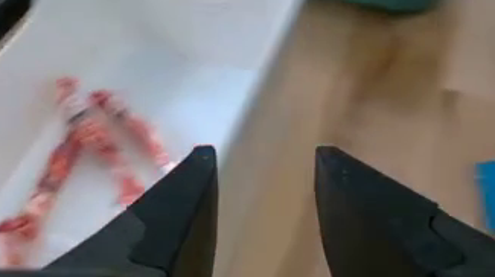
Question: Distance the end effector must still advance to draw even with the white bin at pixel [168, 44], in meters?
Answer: Roughly 0.169 meters ahead of the tips.

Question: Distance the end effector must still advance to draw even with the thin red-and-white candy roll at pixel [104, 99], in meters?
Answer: Roughly 0.146 meters ahead of the tips.

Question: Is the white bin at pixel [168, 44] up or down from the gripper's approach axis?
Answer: In gripper coordinates, pointing straight at the white bin at pixel [168, 44] requires the gripper to move down.

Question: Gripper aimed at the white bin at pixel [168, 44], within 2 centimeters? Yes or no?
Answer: No

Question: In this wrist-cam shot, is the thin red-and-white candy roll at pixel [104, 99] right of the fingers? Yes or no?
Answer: No

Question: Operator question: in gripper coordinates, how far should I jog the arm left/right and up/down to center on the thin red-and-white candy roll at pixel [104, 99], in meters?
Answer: You'd move 0.073 meters to the left and 0.043 meters down.

